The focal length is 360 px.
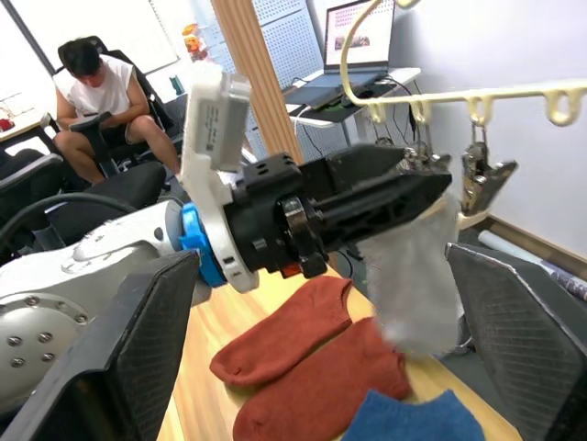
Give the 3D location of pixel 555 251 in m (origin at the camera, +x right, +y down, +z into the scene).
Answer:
(0.776, 0.095, 1.059)

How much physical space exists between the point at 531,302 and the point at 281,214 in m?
0.13

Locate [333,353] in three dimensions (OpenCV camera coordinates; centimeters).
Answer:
(4.2, 14.5, 38.7)

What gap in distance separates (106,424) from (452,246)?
9.4 centimetres

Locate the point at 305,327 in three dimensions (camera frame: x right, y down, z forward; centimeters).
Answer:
(1.3, 12.7, 42.2)

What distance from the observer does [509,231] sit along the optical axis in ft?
3.91

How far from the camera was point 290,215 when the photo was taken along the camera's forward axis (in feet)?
0.57

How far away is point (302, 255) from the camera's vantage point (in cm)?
18.0

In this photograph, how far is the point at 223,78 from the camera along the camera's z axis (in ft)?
0.51

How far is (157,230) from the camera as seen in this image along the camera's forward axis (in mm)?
190

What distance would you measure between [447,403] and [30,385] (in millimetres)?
306

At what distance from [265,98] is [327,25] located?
107.8cm

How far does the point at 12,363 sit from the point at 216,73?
171 mm

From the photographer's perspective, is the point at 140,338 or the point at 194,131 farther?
the point at 194,131

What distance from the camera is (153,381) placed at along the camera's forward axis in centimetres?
7.2

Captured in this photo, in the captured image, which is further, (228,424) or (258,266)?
(228,424)

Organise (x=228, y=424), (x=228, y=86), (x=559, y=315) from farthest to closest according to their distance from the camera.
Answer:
(x=228, y=424) > (x=228, y=86) > (x=559, y=315)

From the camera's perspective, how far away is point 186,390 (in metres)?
0.42

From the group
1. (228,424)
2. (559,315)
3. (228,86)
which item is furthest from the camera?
(228,424)

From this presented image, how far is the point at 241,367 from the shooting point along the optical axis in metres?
0.41

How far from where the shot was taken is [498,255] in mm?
84

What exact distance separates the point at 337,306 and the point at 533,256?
3.200 ft

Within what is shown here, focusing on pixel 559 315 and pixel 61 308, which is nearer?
pixel 559 315
